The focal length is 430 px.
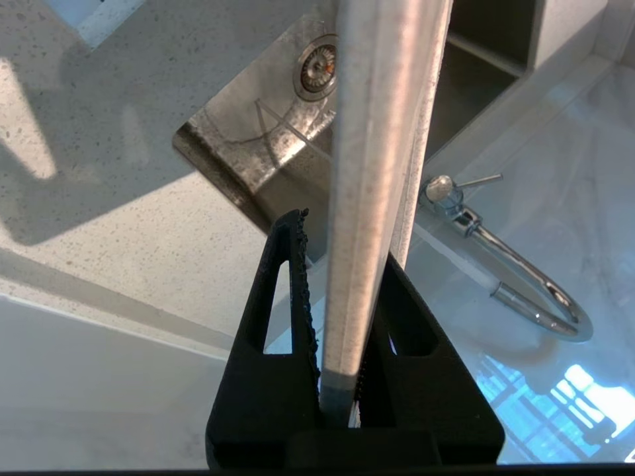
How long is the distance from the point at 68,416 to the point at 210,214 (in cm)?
23.9

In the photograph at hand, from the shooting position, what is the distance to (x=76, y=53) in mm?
274

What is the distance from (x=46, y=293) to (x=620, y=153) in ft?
2.719

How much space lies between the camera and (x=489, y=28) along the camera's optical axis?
0.737 m

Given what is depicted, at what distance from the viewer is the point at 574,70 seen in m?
0.777

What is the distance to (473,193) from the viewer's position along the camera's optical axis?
75.3 centimetres

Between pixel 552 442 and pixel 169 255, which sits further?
pixel 552 442

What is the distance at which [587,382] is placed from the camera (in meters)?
0.632

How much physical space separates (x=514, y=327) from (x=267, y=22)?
0.578m

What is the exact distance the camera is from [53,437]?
27.0 centimetres

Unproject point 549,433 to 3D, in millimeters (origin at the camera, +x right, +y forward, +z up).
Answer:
(328, 625, -278)

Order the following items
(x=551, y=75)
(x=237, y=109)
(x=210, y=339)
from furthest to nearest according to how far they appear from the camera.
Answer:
(x=551, y=75) → (x=237, y=109) → (x=210, y=339)

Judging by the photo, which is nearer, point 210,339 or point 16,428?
point 16,428

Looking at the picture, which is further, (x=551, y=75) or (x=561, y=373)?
(x=551, y=75)

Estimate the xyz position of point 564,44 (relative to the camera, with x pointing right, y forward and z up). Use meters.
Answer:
(0.397, 0.715, 0.313)

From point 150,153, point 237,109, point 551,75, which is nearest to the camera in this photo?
point 150,153

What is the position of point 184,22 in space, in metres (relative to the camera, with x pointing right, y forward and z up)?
(-0.099, 0.308, 0.160)

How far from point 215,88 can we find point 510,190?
22.27 inches

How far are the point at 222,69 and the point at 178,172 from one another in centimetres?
10.4

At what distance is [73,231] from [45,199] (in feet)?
0.141

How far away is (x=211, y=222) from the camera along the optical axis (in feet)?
1.550

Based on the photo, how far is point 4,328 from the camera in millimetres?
293

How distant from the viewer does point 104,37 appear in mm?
279
